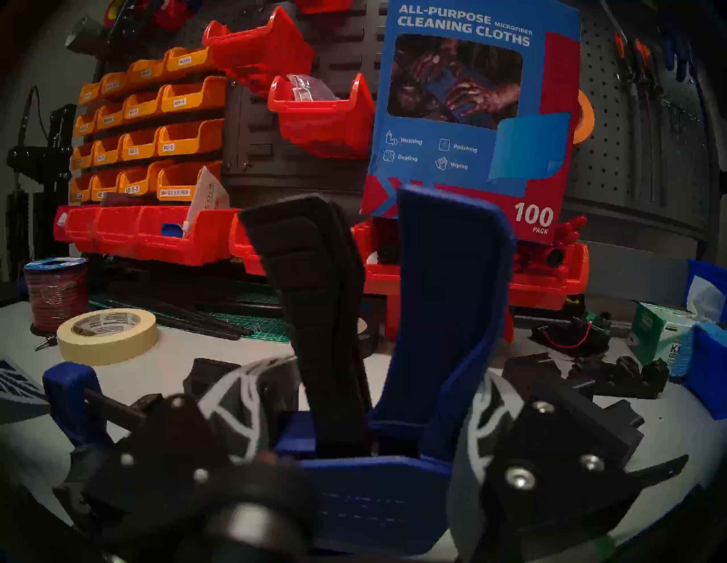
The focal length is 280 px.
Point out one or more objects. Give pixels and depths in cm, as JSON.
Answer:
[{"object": "clamp", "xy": [433, 313], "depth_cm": 7.2}]

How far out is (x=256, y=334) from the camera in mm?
351

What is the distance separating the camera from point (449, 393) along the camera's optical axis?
75 millimetres

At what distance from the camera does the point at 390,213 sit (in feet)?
0.826

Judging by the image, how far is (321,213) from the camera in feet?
0.218

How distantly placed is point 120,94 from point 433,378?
740 millimetres

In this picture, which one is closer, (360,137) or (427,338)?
(427,338)

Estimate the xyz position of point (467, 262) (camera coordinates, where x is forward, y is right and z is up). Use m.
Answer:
(0.068, 0.028, 0.004)

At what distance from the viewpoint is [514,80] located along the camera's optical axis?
0.204 m

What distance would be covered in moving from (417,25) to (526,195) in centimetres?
17.7

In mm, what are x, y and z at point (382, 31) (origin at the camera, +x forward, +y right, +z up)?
(392, 38, 405)

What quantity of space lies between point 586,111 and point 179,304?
673mm

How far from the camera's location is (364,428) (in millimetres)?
82

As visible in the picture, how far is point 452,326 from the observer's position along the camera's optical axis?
0.072 meters

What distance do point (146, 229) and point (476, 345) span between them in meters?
0.427

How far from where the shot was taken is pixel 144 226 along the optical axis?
1.115 ft

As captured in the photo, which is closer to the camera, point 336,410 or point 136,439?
point 136,439

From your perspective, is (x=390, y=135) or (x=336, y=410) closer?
(x=336, y=410)
